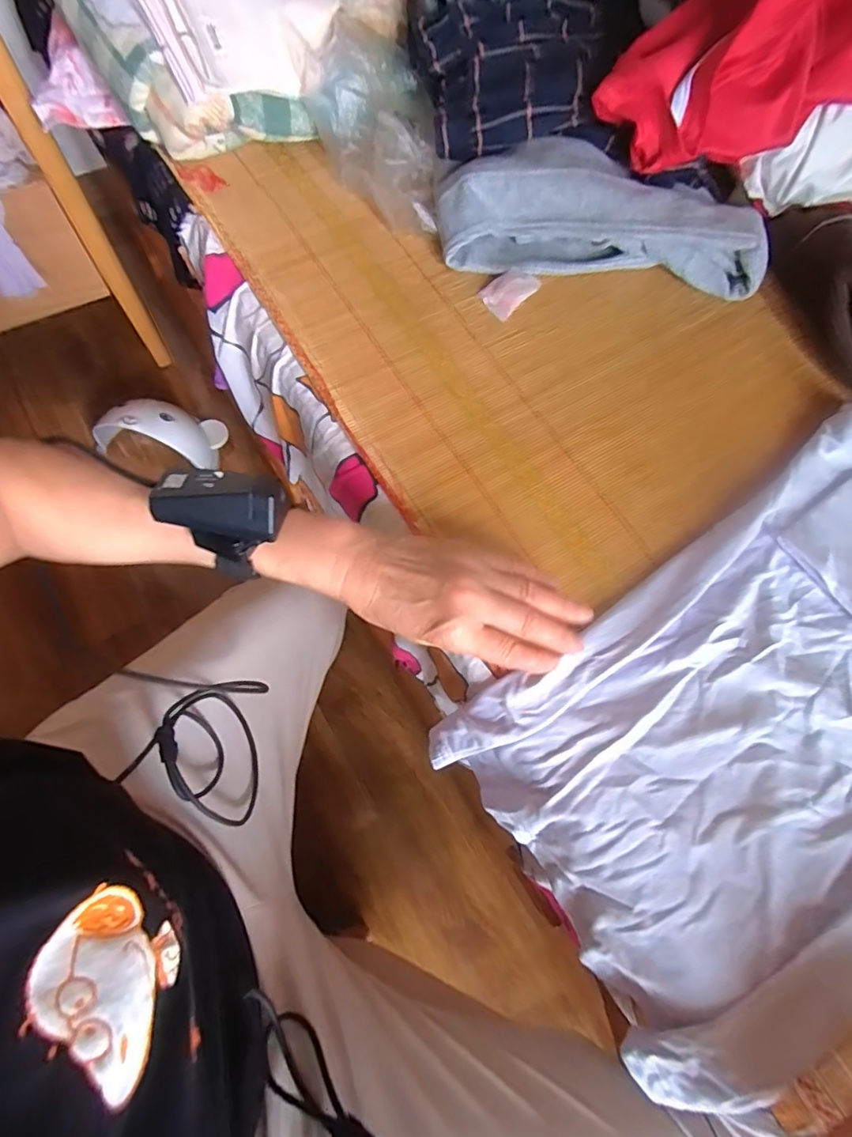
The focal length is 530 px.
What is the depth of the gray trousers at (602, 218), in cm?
48.7
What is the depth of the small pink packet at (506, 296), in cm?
48.7
